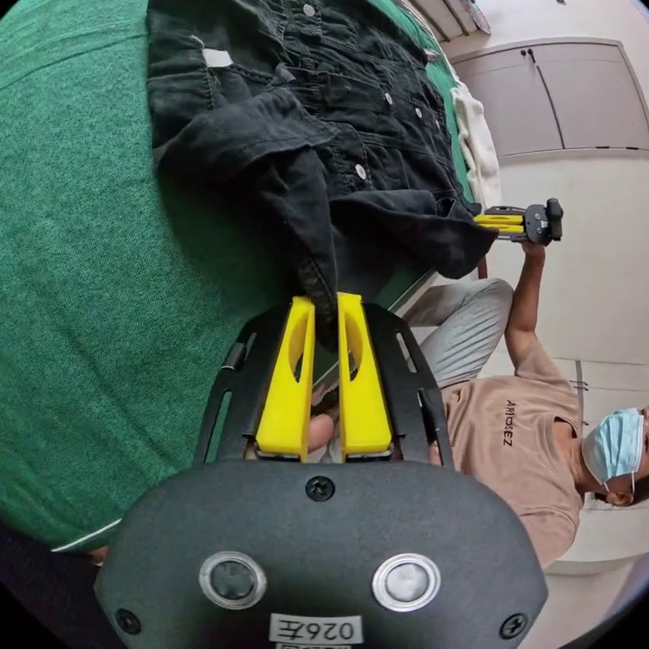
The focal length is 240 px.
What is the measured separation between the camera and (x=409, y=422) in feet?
0.228

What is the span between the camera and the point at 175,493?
45 millimetres

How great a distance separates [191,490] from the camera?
0.153 feet

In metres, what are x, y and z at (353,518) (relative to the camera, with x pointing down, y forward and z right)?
(0.043, 0.044, 0.006)

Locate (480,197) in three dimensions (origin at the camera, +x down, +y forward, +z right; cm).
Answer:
(-34.7, 53.6, 43.8)

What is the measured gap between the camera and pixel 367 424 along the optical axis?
0.071 metres

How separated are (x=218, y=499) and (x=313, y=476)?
0.92 inches

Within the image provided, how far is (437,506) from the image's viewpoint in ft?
0.146

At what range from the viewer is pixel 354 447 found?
0.217 ft

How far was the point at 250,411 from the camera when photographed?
0.072 meters

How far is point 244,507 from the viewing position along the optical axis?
4.5 cm

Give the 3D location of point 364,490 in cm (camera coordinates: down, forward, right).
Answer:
(3.9, 4.9, 0.9)

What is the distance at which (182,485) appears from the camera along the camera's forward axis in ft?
0.155
